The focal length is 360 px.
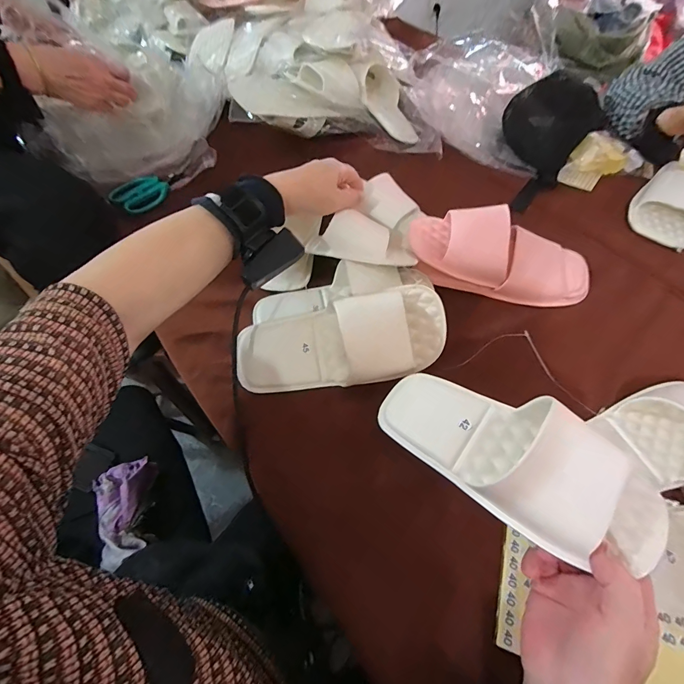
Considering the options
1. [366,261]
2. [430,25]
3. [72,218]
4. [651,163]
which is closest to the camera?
[366,261]

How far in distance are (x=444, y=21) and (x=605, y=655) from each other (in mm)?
2427

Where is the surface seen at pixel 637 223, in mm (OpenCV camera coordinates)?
(468, -188, 568)

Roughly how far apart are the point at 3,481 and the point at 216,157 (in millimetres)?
577

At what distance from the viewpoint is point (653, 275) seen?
0.52 meters

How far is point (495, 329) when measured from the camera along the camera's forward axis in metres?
0.48

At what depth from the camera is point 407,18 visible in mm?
1659

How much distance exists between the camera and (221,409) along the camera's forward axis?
398mm

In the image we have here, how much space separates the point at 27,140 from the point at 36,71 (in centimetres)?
12.9

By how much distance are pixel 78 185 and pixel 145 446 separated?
1.883 feet

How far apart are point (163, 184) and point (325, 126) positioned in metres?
0.31

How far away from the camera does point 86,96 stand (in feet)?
1.91

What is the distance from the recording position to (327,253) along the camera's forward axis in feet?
1.47

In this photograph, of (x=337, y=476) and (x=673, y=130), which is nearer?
(x=337, y=476)

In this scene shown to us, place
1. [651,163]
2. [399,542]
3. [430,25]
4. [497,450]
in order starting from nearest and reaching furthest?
[497,450]
[399,542]
[651,163]
[430,25]

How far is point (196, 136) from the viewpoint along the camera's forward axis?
664 mm

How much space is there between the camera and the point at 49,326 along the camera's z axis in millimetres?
244

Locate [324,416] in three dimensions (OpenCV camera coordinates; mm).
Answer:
(-19, 85, 406)

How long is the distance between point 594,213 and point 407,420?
51.5 centimetres

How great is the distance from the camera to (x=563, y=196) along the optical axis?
61.3 cm

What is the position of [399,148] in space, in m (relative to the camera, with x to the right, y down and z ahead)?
(0.107, -0.362, 0.670)

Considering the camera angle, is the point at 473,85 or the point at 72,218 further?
the point at 473,85

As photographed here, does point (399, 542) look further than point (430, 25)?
No
